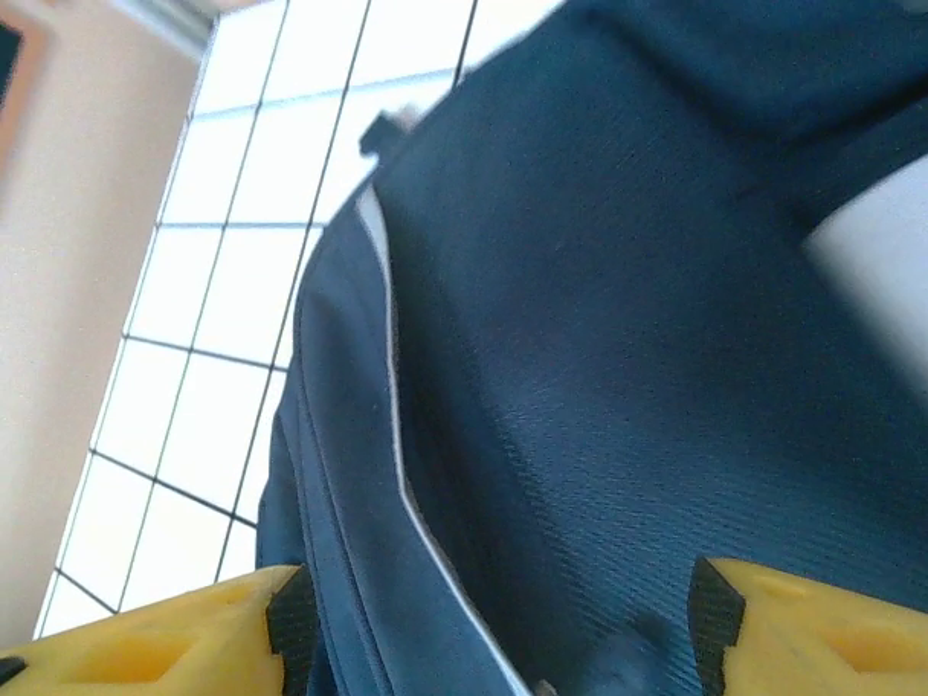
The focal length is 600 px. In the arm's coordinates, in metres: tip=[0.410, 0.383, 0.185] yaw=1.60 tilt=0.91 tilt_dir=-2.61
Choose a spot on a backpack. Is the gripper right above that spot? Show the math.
Backpack: pixel (641, 306)
Where the gripper would land: (662, 578)
Gap right in the image ≈ 0.001 m
Gap up in the image ≈ 0.078 m
Image right, in the arm's axes = (cos(yaw), sin(yaw)) = (cos(1.60), sin(1.60)) = (-0.029, 1.000)
Image up, in the arm's axes = (-sin(yaw), cos(yaw)) = (-1.000, -0.029)
Move = gap right * image right + gap up * image up = 0.001 * (-0.029, 1.000) + 0.078 * (-1.000, -0.029) = (-0.078, -0.001) m
New position = tip + move = (0.410, 0.383) + (-0.078, -0.001) = (0.332, 0.382) m
Distance to move = sqrt((-0.078)^2 + (-0.001)^2) = 0.078 m
Lined up (within 0.02 m)? 0.078 >= 0.02, so no
